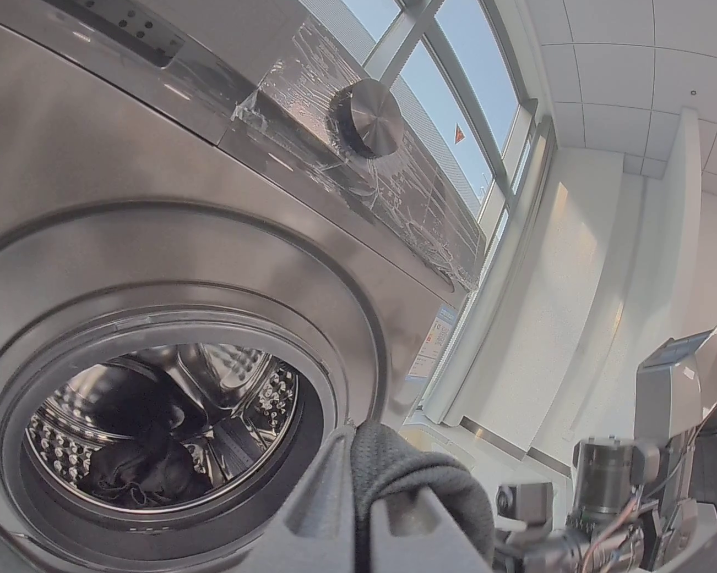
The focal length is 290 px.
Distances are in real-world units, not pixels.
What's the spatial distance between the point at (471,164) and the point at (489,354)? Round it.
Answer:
150 cm
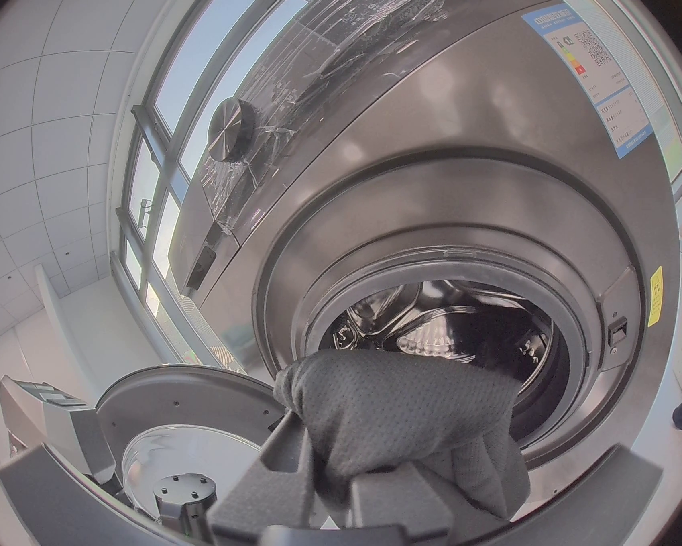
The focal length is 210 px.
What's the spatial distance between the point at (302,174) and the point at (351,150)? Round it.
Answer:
4 cm
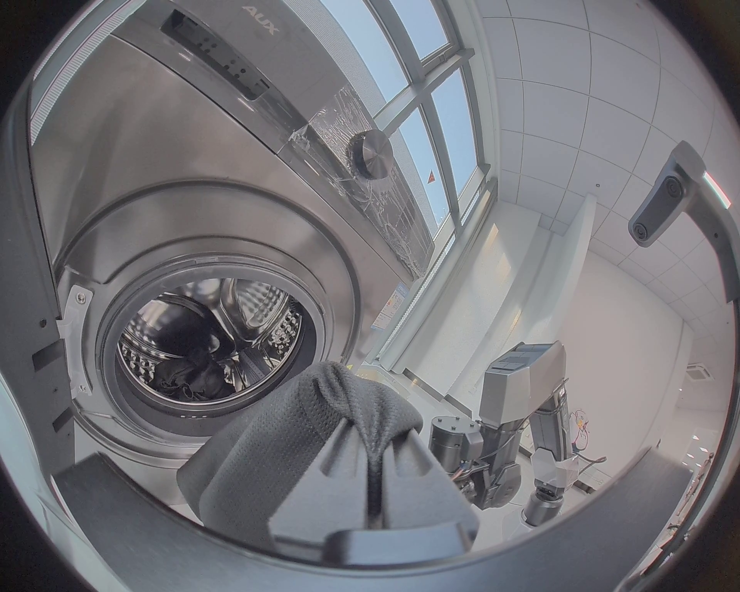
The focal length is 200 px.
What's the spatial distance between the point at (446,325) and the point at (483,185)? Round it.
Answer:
194 cm
